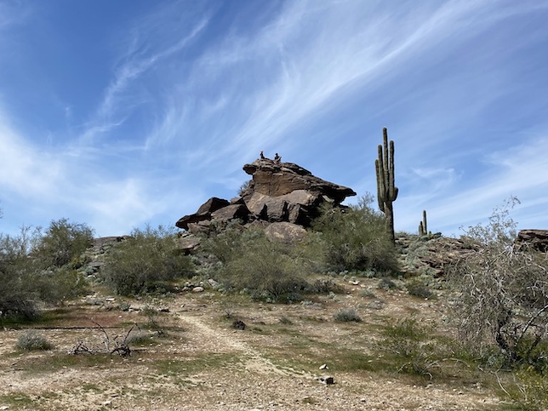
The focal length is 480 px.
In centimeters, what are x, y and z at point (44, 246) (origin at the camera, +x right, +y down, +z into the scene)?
(-1588, 288, 3281)

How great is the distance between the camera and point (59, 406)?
7.22 metres

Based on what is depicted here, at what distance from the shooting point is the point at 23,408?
6959 mm

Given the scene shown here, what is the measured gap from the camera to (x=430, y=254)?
2839 cm

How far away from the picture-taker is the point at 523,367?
10432 mm

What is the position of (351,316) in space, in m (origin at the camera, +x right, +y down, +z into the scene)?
(2.72, 3.95, 17.05)

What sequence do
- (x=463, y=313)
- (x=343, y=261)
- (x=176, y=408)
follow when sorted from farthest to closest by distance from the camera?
(x=343, y=261) → (x=463, y=313) → (x=176, y=408)

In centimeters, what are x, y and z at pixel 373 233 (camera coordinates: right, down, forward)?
(561, 165, 2758)

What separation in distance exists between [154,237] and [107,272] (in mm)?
3673

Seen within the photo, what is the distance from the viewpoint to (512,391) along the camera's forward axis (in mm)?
9250

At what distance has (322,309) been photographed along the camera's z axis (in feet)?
63.9

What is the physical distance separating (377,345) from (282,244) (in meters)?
16.6

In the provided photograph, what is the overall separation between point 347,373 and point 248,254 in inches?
516

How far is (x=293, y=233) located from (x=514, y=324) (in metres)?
22.4

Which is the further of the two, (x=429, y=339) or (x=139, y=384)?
(x=429, y=339)

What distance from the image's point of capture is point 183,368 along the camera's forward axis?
33.7ft

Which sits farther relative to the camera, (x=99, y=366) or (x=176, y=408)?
(x=99, y=366)

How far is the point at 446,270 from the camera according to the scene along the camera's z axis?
13.1m

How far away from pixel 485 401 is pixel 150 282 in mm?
19050

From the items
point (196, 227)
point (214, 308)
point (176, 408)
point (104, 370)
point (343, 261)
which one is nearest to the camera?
point (176, 408)

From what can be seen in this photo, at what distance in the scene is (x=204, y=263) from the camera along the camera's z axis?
29616 mm

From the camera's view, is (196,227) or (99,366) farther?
(196,227)

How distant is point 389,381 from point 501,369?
2.74 metres
